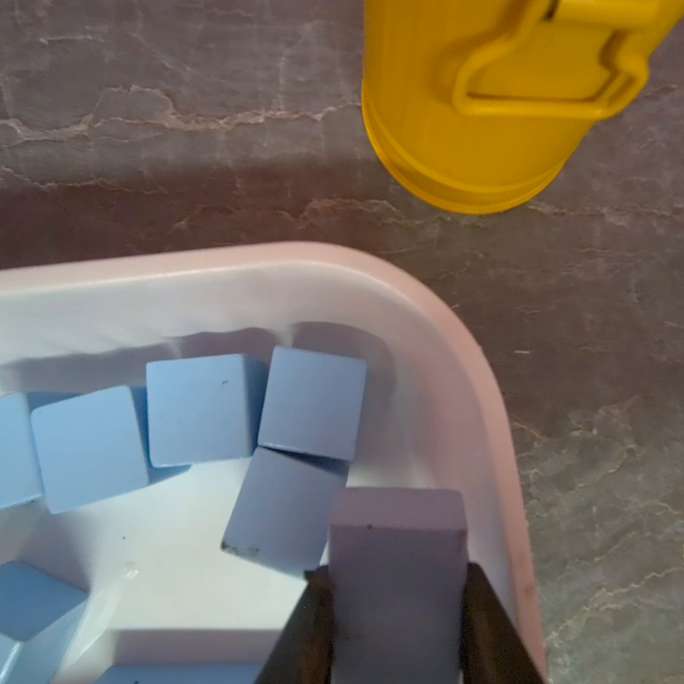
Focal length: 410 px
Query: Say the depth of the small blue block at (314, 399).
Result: Approximately 12.7 centimetres.
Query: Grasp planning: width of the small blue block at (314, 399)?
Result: Maybe 2.9 centimetres.
